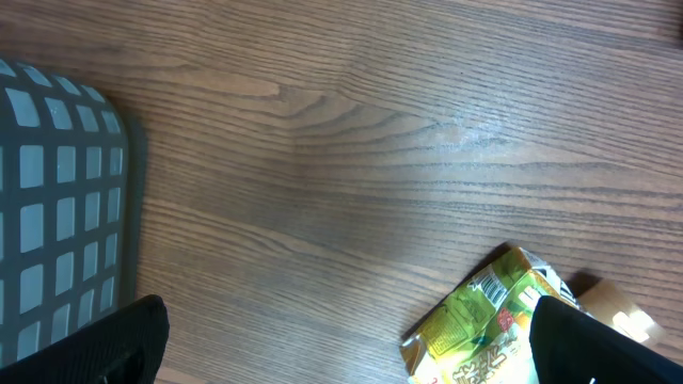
Question: In terms of distance from the camera, does the point at <16, 176> exceed the point at <372, 74>? (yes/no)
Answer: no

Question: In terms of distance from the camera, does the point at <219, 257> exceed the point at <459, 84>? (yes/no)
Answer: yes

Question: Taking depth into account, what's the distance between the point at <333, 150> and the point at <16, 176>? Reply in plain English.
Answer: The distance separating the point at <333, 150> and the point at <16, 176> is roughly 0.200 m.

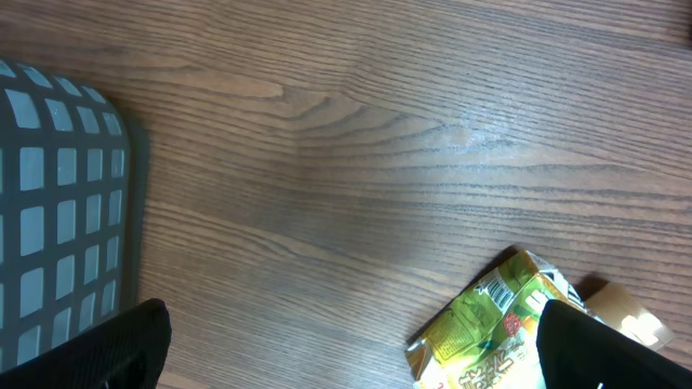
Question: In terms of distance from the camera, does the point at <519, 149> exceed the point at <36, 107>? (yes/no)
Answer: yes

Question: In terms of distance from the camera, does the point at <556, 202> exceed the point at <129, 283>? (yes/no)
Answer: no

Question: Taking depth into account, what's the distance between the point at <556, 202> and the point at <633, 187>? Reply in plain English.
Answer: The distance separating the point at <556, 202> and the point at <633, 187> is roughly 0.058 m.

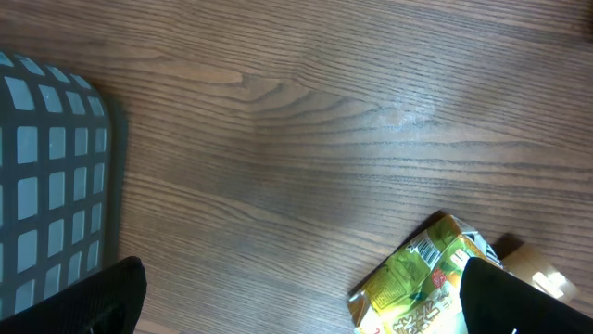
Question: Taking depth into account, what's the distance between the point at <579, 88> and the point at <388, 204>? Reply in plain English.
Answer: The distance separating the point at <579, 88> and the point at <388, 204> is roughly 0.188 m.

